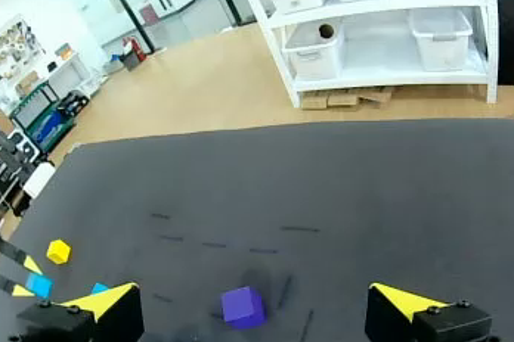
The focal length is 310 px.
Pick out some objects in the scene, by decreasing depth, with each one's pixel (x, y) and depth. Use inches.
1. white plastic bin: [312, 56]; 60.0 in
2. white plastic bin: [442, 36]; 46.0 in
3. yellow block: [58, 251]; 17.8 in
4. purple cube: [242, 307]; 10.4 in

